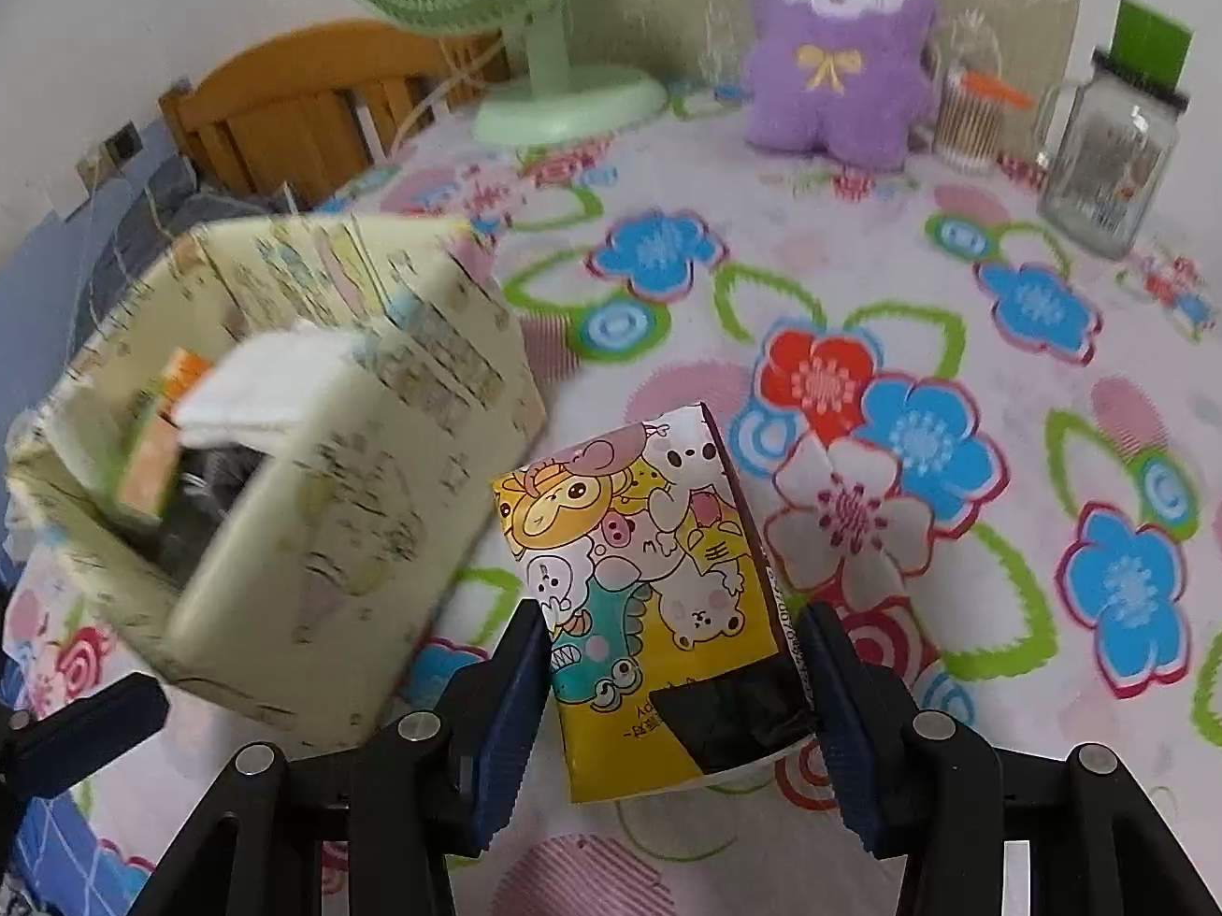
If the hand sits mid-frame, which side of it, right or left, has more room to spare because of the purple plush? Left
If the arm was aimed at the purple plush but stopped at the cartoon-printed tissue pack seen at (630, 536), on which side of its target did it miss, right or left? Left
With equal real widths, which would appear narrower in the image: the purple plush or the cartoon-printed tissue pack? The purple plush
